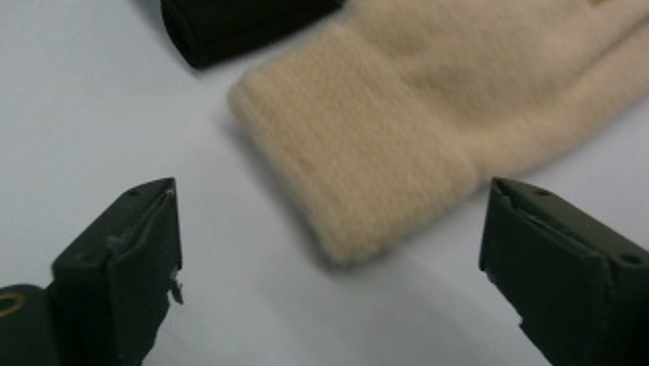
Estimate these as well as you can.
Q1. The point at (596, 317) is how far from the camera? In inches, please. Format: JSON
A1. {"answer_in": 2.7}

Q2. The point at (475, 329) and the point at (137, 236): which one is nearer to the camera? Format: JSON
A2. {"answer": "point at (137, 236)"}

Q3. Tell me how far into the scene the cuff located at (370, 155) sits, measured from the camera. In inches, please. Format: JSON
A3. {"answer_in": 5.1}

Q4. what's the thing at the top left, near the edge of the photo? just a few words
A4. a black, rounded object, partly cut off

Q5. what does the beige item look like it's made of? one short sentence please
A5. it looks like it's made of a soft, fuzzy knit fabric.

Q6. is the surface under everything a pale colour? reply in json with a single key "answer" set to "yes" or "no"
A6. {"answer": "yes"}

